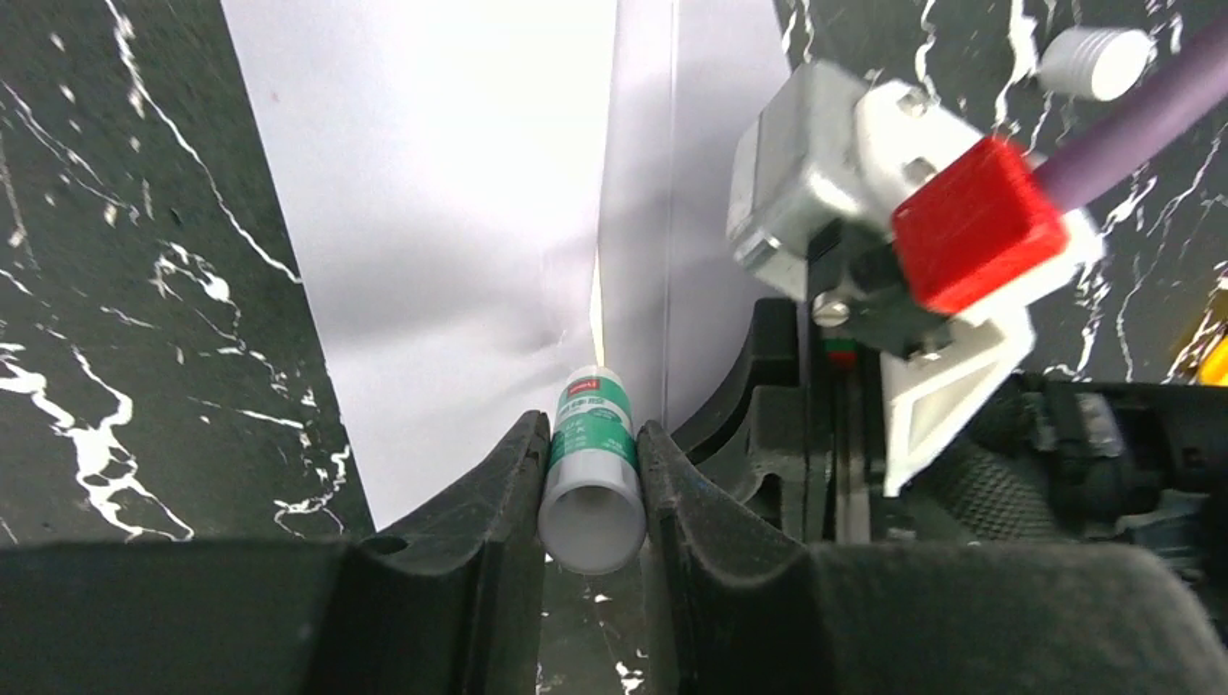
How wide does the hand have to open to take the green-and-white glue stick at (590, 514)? 0.7 inches
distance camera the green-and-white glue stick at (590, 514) 4.4 inches
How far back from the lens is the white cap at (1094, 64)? 7.7 inches
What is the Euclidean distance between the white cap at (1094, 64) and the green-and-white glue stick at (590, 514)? 8.5 inches
